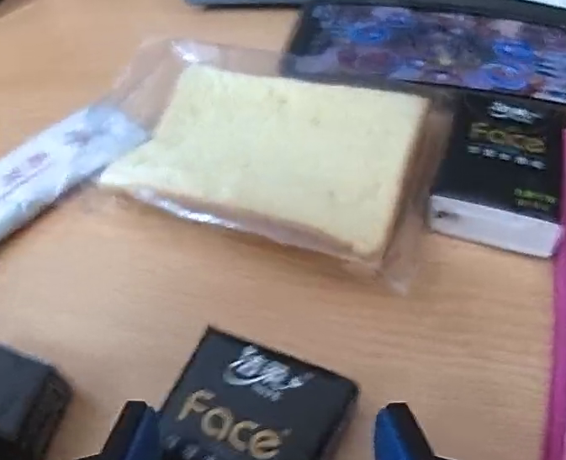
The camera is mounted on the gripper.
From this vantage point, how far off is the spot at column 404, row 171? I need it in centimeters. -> 17.8 cm
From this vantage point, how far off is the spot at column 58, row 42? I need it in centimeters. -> 31.7 cm
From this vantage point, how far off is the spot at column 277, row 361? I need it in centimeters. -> 13.8 cm
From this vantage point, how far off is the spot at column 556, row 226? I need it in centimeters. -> 15.7 cm
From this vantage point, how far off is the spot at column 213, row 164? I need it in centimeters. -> 19.0 cm
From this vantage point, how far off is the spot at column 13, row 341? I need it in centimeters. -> 17.4 cm
